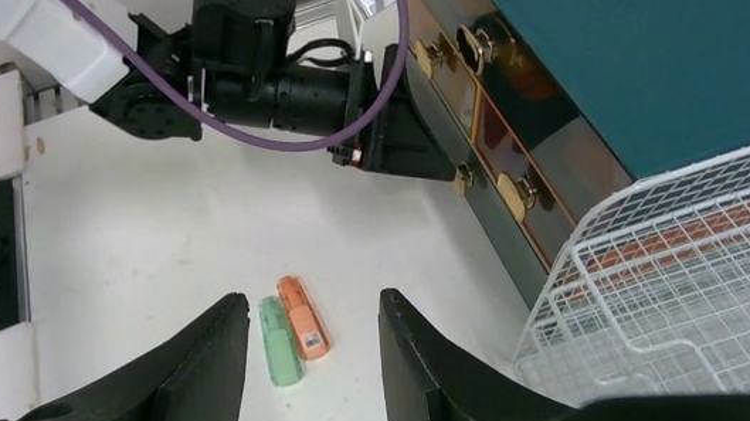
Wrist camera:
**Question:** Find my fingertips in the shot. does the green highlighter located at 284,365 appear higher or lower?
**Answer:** In the shot, the green highlighter located at 284,365 appears lower than the fingertips.

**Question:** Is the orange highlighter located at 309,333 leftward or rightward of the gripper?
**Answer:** Looks like left.

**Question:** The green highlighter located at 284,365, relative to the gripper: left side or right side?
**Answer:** Looks like left.

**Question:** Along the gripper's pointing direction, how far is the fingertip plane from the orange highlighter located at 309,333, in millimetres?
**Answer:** About 166 millimetres along the axis.

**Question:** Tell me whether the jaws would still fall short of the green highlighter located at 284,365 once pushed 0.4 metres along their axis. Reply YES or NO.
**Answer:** NO.

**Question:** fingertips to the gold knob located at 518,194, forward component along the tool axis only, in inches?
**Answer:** 7.9 inches or so.

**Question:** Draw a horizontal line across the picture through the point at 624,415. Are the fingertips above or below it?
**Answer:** In the picture, the fingertips are above the point at 624,415.

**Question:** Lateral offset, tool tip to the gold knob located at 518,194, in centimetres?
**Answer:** 14.1 centimetres right, approximately.

